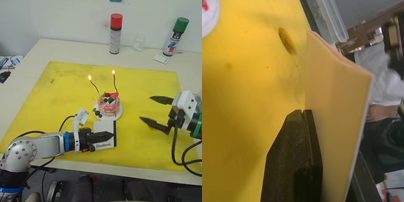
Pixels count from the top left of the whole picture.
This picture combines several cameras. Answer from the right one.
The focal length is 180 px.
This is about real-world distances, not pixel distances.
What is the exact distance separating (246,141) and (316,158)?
0.274 ft

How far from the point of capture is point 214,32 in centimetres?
13.7

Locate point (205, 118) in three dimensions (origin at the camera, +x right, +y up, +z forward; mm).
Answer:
(-60, -11, 108)

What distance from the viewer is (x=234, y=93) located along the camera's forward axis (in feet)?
0.442

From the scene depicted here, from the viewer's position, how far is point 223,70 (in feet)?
0.436

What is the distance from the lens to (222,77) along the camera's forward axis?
12.9cm

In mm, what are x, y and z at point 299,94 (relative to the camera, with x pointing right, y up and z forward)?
(-5, 8, 231)

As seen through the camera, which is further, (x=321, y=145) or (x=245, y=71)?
(x=245, y=71)

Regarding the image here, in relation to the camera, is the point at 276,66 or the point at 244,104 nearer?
the point at 244,104

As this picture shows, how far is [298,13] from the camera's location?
333 millimetres

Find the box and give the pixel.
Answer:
(338, 128)

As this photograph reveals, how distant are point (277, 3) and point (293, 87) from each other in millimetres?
132

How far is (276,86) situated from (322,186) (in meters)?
0.140

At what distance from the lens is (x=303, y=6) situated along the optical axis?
1.238 feet

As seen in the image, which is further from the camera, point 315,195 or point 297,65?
point 297,65

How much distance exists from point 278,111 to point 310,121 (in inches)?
4.27

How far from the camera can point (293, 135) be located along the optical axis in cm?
6.7

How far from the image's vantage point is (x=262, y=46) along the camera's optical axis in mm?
189
